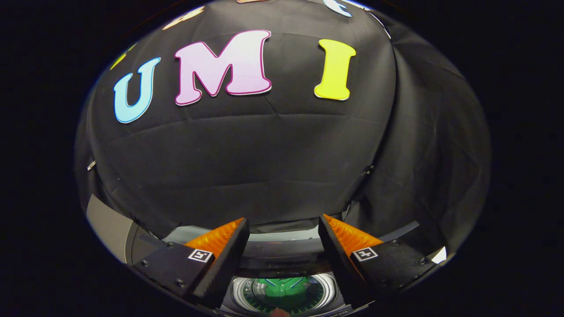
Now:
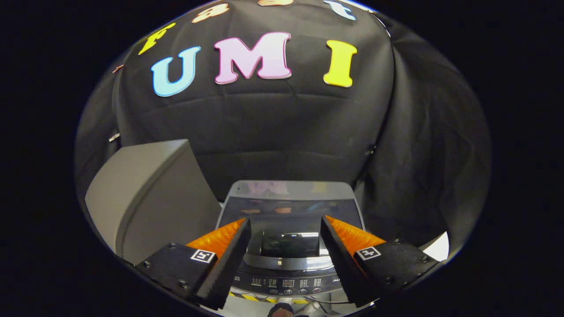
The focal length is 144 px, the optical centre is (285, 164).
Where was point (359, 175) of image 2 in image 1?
[354, 196]
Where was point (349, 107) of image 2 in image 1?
[345, 125]
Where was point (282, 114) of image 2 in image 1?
[262, 141]
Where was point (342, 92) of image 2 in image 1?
[336, 108]
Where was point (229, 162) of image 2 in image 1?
[206, 196]
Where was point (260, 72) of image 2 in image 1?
[229, 86]
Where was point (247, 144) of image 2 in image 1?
[223, 178]
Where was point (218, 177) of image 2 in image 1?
[198, 212]
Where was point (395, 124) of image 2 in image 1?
[397, 142]
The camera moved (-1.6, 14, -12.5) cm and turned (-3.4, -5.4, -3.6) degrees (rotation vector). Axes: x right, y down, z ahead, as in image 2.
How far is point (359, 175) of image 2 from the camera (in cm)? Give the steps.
Match in image 1: (354, 196)
Lens distortion: too large to triangulate
Estimated depth ≈ 96.8 cm
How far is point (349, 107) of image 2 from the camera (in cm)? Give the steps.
Match in image 1: (345, 125)
Lens distortion: too large to triangulate
Estimated depth ≈ 64.0 cm
